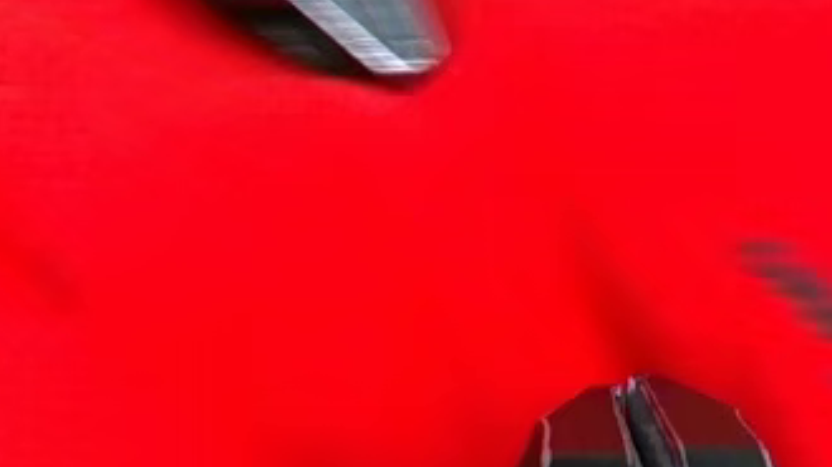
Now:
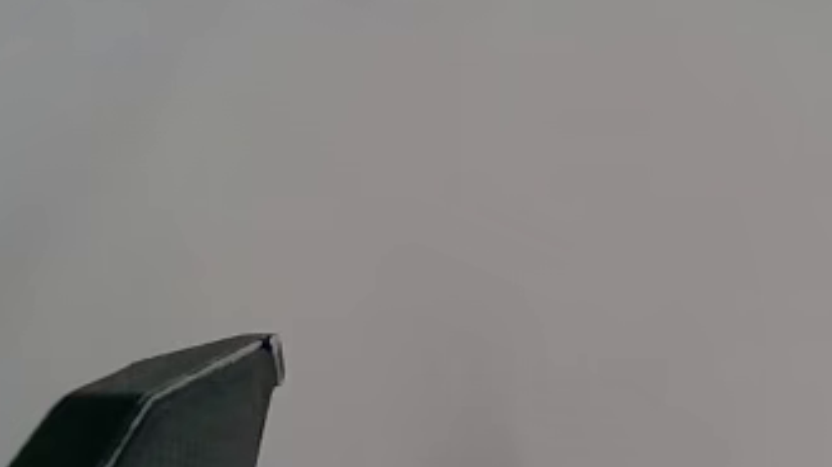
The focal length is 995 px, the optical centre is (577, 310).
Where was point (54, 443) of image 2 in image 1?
on the gripper
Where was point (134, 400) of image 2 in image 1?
on the gripper
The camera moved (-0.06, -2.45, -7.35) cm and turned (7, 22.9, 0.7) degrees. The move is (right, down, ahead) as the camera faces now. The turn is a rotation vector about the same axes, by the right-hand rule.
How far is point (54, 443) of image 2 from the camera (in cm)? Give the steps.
Match in image 1: it moves with the camera, so can't triangulate
Depth ≈ 6.8 cm
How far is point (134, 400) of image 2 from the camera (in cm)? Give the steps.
Match in image 1: it moves with the camera, so can't triangulate
Depth ≈ 7.2 cm
